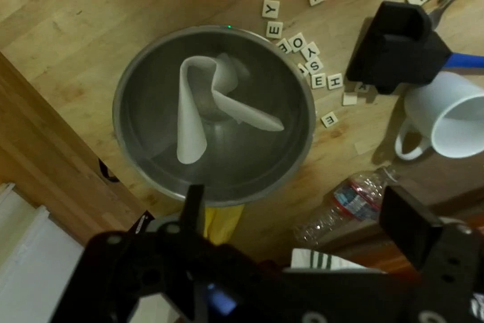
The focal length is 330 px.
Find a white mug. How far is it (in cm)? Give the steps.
Location: (464, 121)
Opposite edges: (450, 72), (453, 158)
Size in the image = √((453 - 450)² + (158 - 72)²) = 86 px
Physical size ≈ 10.4 cm
Depth = focal length · physical size / size in the image = 330 · 10.4 / 86 = 39.9 cm
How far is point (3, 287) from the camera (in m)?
1.55
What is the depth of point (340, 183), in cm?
53.5
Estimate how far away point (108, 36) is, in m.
0.41
